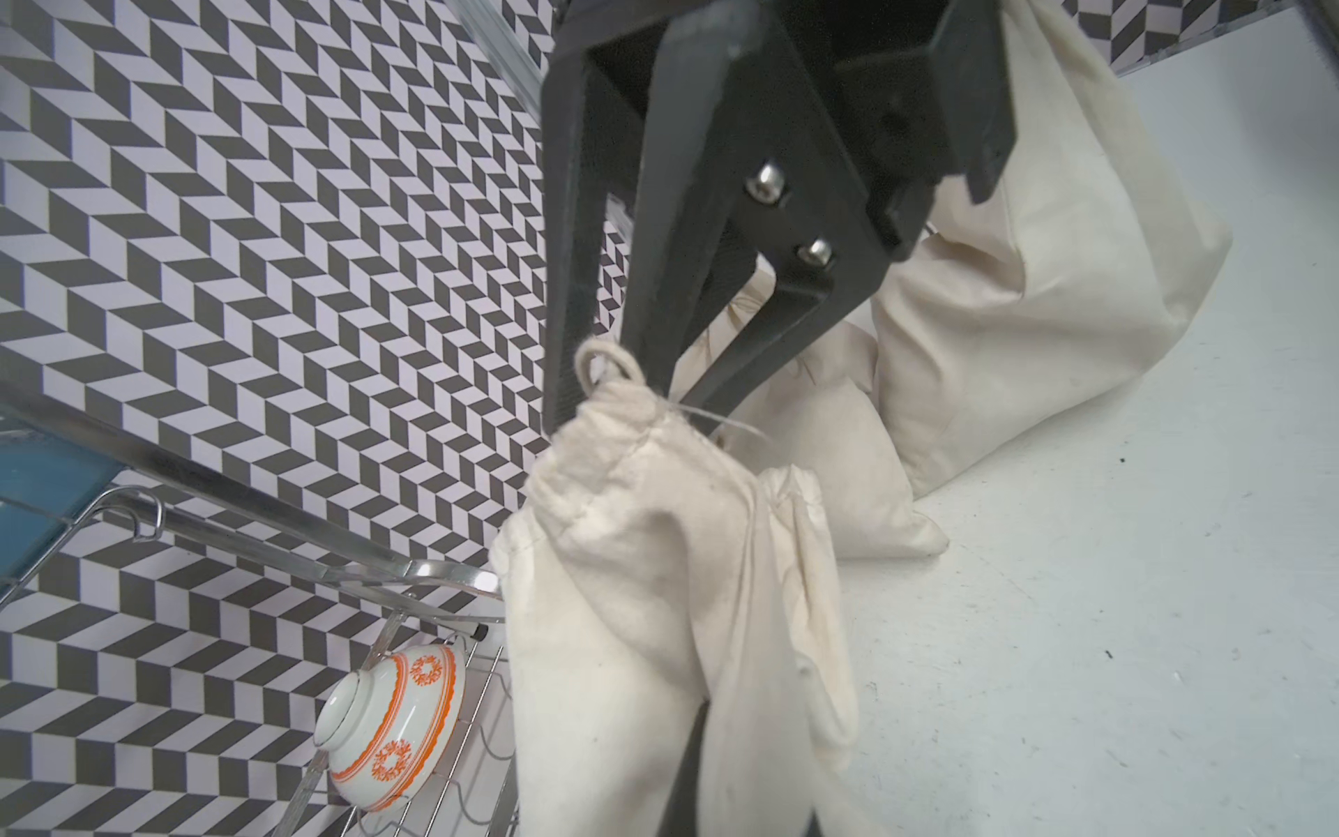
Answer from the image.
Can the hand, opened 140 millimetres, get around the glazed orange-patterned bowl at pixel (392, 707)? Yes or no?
yes

